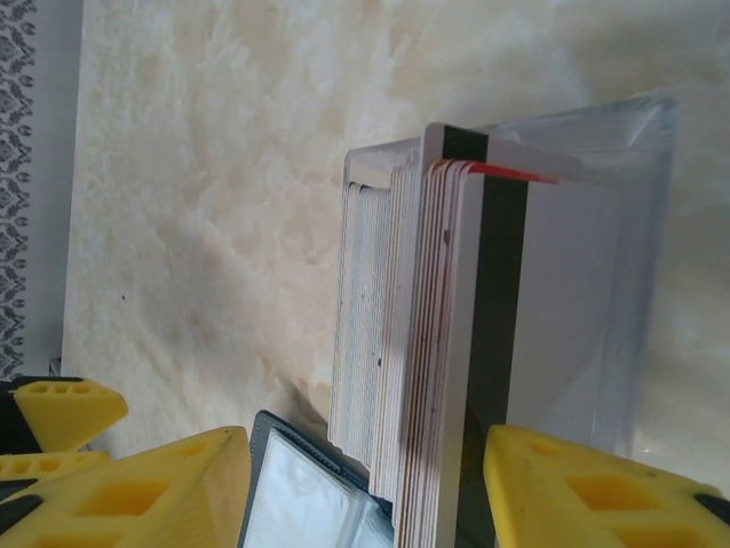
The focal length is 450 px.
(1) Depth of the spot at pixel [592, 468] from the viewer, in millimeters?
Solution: 71 millimeters, roughly.
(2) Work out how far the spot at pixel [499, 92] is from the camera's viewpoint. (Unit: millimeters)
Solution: Estimated at 164 millimeters.
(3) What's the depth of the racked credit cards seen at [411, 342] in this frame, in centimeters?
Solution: 9.6 centimeters from the camera.
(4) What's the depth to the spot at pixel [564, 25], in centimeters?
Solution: Maybe 14.7 centimeters.
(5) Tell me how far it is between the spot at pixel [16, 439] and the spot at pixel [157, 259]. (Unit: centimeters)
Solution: I'd say 16.3 centimeters.
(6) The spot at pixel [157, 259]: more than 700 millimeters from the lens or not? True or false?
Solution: False.
